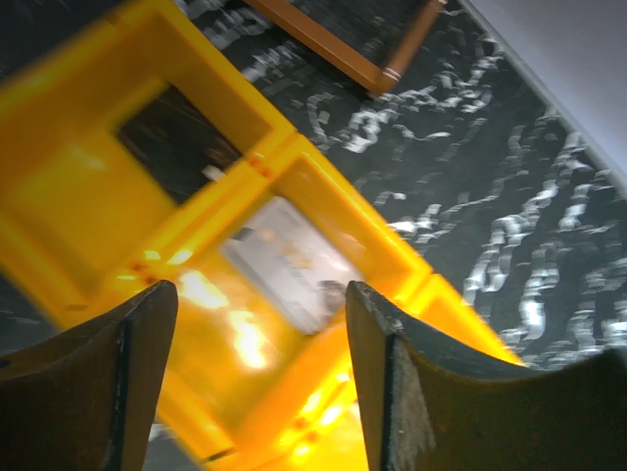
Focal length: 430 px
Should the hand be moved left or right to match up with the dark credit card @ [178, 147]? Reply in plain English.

From the hand's current position, the dark credit card @ [178, 147] is to the left.

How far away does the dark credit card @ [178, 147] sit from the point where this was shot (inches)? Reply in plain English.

The depth at the dark credit card @ [178, 147] is 12.2 inches.

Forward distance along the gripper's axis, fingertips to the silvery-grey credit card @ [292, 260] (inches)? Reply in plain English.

The approach-axis offset between the TCP and the silvery-grey credit card @ [292, 260] is 4.2 inches.

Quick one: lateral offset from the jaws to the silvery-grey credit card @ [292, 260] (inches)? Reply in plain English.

Laterally, the silvery-grey credit card @ [292, 260] lies away from the gripper tips by 0.7 inches to the right.

